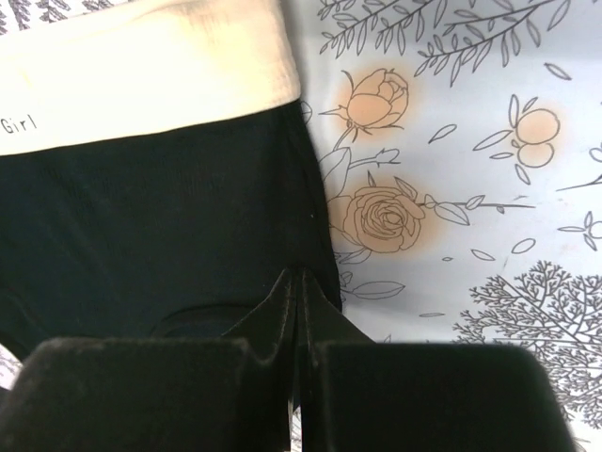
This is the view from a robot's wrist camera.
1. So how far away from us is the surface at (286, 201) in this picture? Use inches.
About 5.2 inches from the camera.
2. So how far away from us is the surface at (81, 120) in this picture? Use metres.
Looks like 0.147 metres.
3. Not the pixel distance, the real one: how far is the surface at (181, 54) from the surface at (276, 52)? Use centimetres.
Approximately 3.2 centimetres.
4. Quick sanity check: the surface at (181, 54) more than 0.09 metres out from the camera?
yep
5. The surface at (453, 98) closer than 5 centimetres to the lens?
nope
